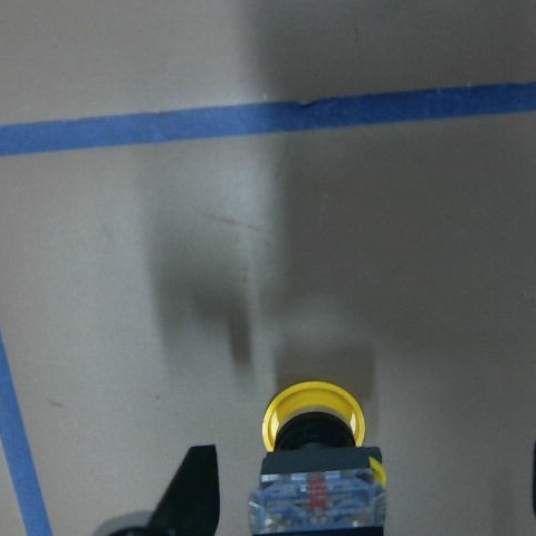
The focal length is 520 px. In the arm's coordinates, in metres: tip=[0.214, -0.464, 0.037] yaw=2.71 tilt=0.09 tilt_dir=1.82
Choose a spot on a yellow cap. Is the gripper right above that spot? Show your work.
Yellow cap: at (304, 396)
Where the gripper would land: (371, 455)
Error right in the picture ≈ -0.020 m
Error up in the picture ≈ 0.004 m
Picture right, in the arm's axes = (cos(yaw), sin(yaw)) = (cos(2.71), sin(2.71)) = (-0.908, 0.418)
Picture up, in the arm's axes = (-sin(yaw), cos(yaw)) = (-0.418, -0.908)
Move = error right * picture right + error up * picture up = -0.020 * (-0.908, 0.418) + 0.004 * (-0.418, -0.908) = (0.016, -0.012) m
New position = tip + move = (0.214, -0.464) + (0.016, -0.012) = (0.230, -0.476) m
Length of the move = sqrt(0.016^2 + (-0.012)^2) = 0.02000 m
Lined up (within 0.02 m)? 0.02000 >= 0.02, so no
